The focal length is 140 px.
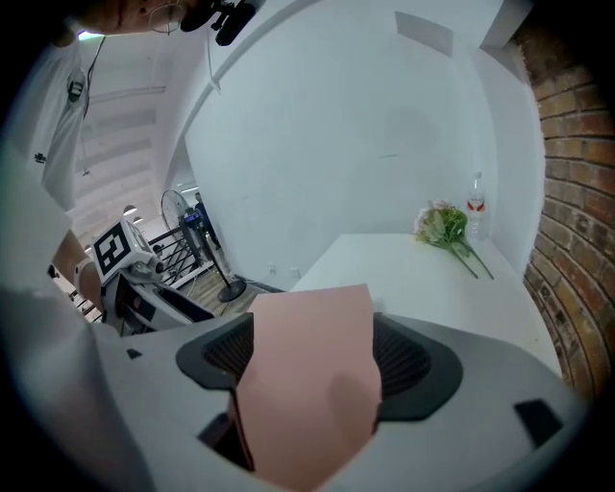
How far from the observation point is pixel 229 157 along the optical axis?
1039mm

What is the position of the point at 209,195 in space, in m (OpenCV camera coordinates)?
(-1.185, -0.601, 1.509)

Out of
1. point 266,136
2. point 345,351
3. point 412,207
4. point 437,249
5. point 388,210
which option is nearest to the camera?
point 345,351

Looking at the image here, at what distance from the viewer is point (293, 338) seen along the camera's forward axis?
7.83 inches

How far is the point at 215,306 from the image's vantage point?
1.710 meters

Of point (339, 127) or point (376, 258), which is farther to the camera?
point (339, 127)

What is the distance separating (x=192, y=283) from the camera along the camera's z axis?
246.9 cm

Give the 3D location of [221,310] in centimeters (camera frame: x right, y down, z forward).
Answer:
(-111.0, 83.8, 160.8)

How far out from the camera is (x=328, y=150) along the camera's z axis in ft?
2.074

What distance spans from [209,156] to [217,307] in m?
1.838

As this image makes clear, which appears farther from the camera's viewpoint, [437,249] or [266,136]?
[266,136]

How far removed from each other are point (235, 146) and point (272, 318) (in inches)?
49.46

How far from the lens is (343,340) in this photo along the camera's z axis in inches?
6.99

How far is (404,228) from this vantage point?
0.593m

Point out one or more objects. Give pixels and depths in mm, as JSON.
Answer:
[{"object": "flowers", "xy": [443, 232], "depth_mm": 341}]

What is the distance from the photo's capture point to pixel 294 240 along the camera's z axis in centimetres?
103.1

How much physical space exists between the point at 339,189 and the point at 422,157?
15.61 inches

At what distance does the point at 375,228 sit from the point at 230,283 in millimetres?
2104
